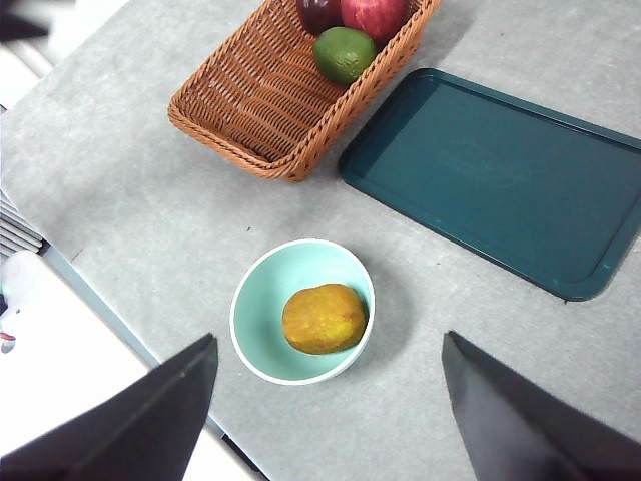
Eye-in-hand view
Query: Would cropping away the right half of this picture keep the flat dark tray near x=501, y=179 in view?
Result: No
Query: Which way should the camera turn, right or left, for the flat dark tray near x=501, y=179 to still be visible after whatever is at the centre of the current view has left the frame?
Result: Right
